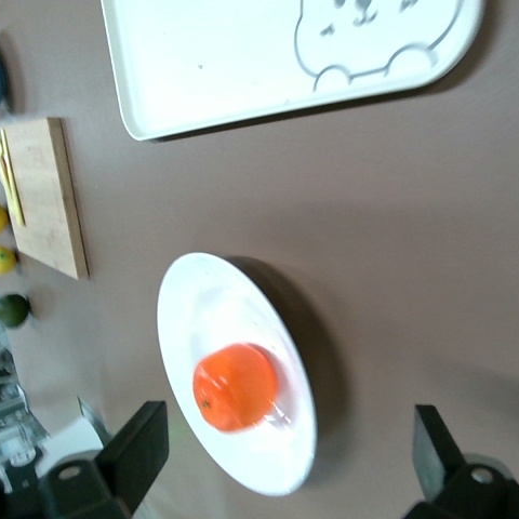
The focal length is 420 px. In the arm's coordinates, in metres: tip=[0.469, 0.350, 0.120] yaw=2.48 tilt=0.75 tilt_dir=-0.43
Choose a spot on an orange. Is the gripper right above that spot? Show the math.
Orange: at (236, 384)
Going straight down, the gripper lands at: (439, 316)
Error right in the image ≈ -0.143 m
Error up in the image ≈ -0.081 m
Image right, in the arm's axes = (cos(yaw), sin(yaw)) = (cos(2.48), sin(2.48)) = (-0.789, 0.614)
Image up, in the arm's axes = (-sin(yaw), cos(yaw)) = (-0.614, -0.789)
Move = error right × image right + error up × image up = -0.143 × (-0.789, 0.614) + (-0.081) × (-0.614, -0.789) = (0.163, -0.024) m
Goal = tip + move = (0.469, 0.350) + (0.163, -0.024) = (0.632, 0.326) m
Length of the move = √(0.163² + (-0.024)²) = 0.165 m
Lined up (within 0.02 m)? 0.165 ≥ 0.02, so no
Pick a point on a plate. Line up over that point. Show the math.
Plate: at (212, 307)
Going straight down, the gripper lands at: (439, 316)
Error right in the image ≈ -0.223 m
Error up in the image ≈ -0.048 m (measured parallel to the ground, though from here the point appears above the landing spot)
Image right, in the arm's axes = (cos(yaw), sin(yaw)) = (cos(2.48), sin(2.48)) = (-0.789, 0.614)
Image up, in the arm's axes = (-sin(yaw), cos(yaw)) = (-0.614, -0.789)
Move = error right × image right + error up × image up = -0.223 × (-0.789, 0.614) + (-0.048) × (-0.614, -0.789) = (0.205, -0.099) m
Goal = tip + move = (0.469, 0.350) + (0.205, -0.099) = (0.674, 0.251) m
Length of the move = √(0.205² + (-0.099)²) = 0.228 m
Lined up already (within 0.02 m)? 0.228 ≥ 0.02, so no
